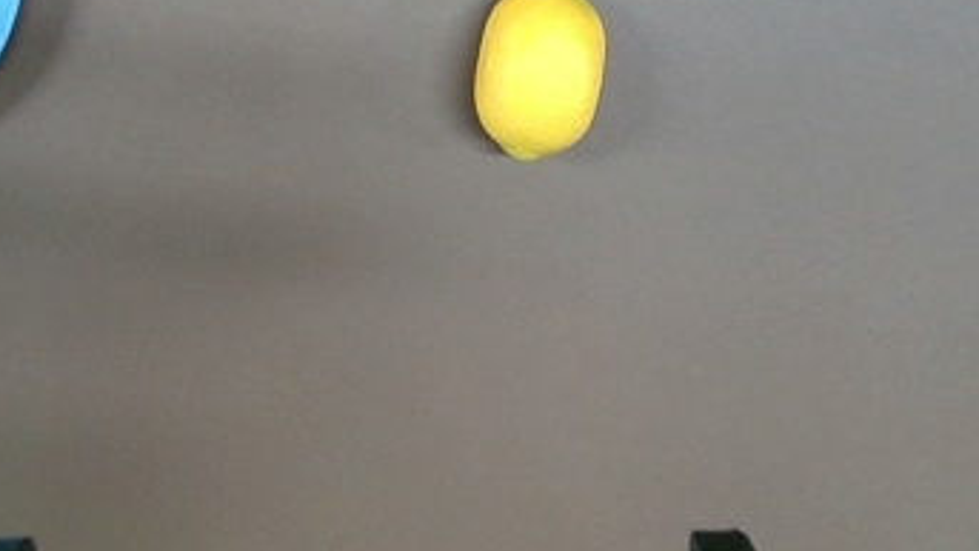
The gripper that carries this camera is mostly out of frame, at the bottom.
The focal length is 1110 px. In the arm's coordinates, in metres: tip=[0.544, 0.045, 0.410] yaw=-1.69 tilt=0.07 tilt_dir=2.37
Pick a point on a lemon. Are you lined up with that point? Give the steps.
Lemon: at (538, 78)
Where the gripper would land: (445, 125)
Offset right in the image ≈ 0.045 m
Offset up in the image ≈ 0.030 m
Image right, in the arm's axes = (cos(yaw), sin(yaw)) = (cos(-1.69), sin(-1.69)) = (-0.119, -0.993)
Image up, in the arm's axes = (-sin(yaw), cos(yaw)) = (0.993, -0.119)
Move = offset right × image right + offset up × image up = 0.045 × (-0.119, -0.993) + 0.030 × (0.993, -0.119) = (0.024, -0.048) m
Goal = tip + move = (0.544, 0.045) + (0.024, -0.048) = (0.568, -0.003) m
Length of the move = √(0.024² + (-0.048)²) = 0.054 m
Lined up (within 0.02 m)? 0.054 ≥ 0.02, so no
